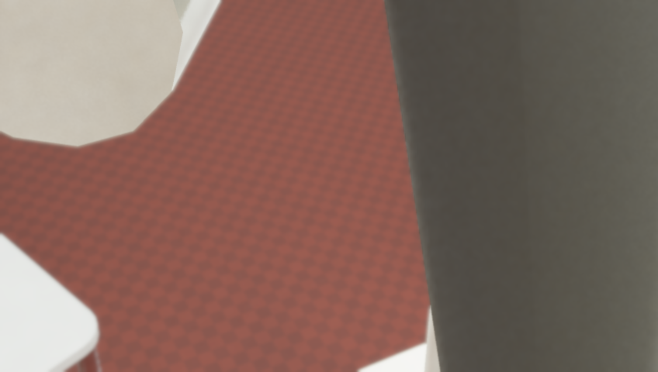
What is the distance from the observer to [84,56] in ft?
0.739

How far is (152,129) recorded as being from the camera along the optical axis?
221.9cm

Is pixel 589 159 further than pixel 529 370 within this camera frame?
No

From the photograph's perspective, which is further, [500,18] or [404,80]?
[404,80]

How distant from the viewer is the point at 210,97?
2338mm

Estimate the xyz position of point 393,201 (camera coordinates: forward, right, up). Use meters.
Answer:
(2.046, 0.150, -0.035)

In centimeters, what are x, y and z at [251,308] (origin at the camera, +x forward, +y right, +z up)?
(177.7, -15.7, -25.0)

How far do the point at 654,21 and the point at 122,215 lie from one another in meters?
1.886

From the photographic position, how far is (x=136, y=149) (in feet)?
7.070

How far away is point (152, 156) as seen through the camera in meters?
2.137

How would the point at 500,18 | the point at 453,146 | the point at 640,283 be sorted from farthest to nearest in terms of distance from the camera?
1. the point at 640,283
2. the point at 453,146
3. the point at 500,18

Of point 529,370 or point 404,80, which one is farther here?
point 529,370

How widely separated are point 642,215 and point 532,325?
0.037 m

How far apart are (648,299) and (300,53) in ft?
7.720

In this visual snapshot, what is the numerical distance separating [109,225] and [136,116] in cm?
176.9

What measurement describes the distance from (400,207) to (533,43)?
187.5 centimetres

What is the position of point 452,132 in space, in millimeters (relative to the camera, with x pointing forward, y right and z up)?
(184, 26, 11)

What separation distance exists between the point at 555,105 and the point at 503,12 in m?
0.023

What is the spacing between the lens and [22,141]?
7.097 ft

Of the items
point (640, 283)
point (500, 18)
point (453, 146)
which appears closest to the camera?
point (500, 18)

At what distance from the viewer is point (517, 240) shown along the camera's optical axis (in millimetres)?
194

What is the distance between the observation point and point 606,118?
0.565ft

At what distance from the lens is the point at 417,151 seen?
200 mm
